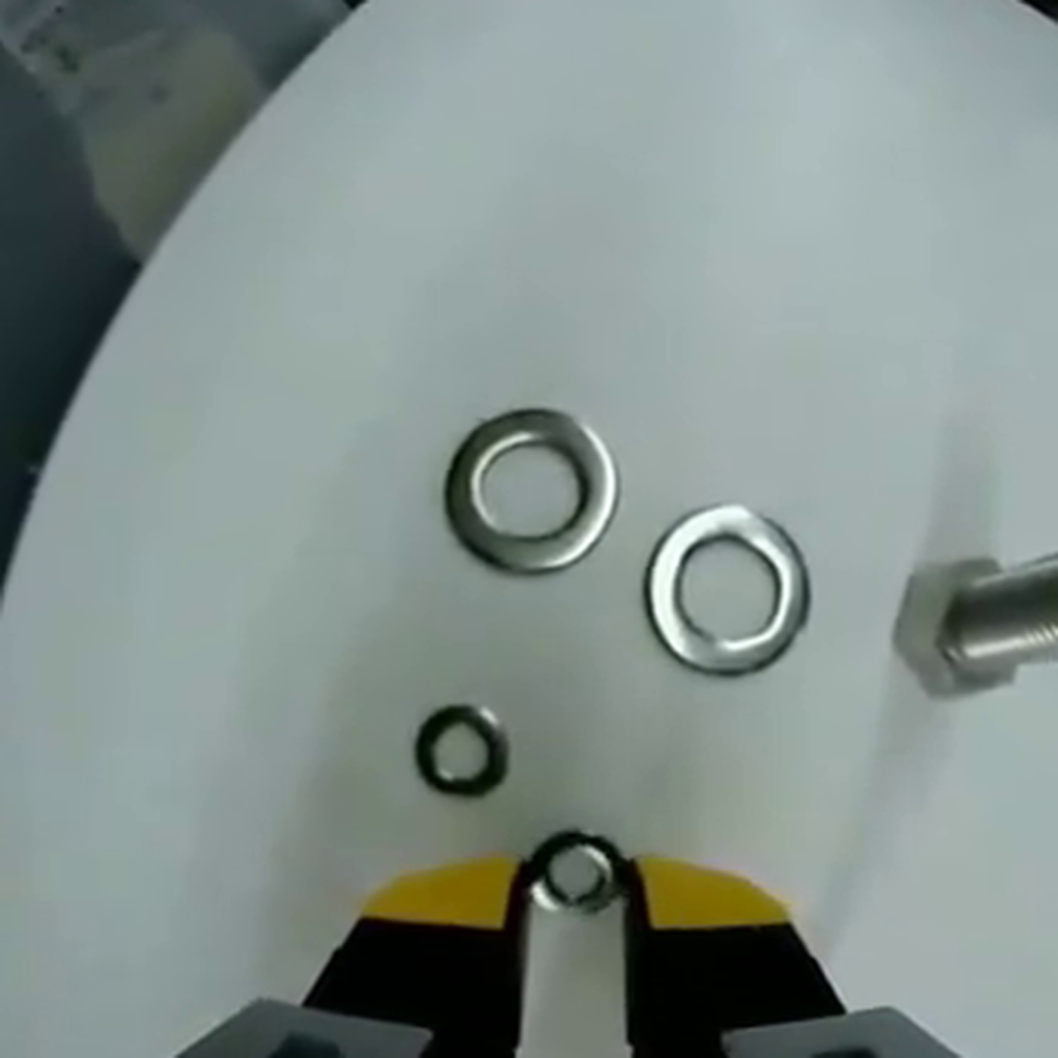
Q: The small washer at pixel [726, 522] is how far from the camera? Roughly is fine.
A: about 13 cm
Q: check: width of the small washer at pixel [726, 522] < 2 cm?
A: nope
